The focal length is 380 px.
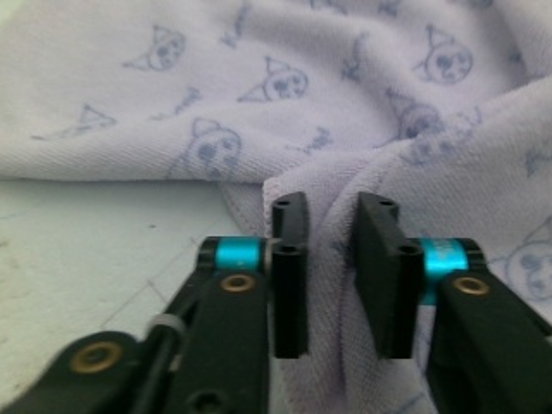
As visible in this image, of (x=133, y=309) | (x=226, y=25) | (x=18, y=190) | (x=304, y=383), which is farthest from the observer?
(x=226, y=25)

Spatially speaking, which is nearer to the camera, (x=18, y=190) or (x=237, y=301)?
(x=237, y=301)

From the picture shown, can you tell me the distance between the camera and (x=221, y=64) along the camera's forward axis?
16.8cm

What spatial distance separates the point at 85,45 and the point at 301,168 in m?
0.139

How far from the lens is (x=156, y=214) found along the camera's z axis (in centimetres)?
13.9

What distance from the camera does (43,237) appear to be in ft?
0.463

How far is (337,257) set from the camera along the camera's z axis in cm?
9.8

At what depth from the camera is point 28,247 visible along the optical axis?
0.459 ft

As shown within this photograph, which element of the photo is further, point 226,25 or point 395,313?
point 226,25

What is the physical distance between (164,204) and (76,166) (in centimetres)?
3.7

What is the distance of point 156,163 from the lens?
13.5 cm

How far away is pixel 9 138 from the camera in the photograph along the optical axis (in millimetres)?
166

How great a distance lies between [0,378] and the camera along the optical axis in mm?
120

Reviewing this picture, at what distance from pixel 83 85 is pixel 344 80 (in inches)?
4.63

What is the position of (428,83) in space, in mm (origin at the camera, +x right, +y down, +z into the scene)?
(62, -50, 149)

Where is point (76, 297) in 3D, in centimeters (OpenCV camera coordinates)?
(-6.7, 3.0, 12.9)
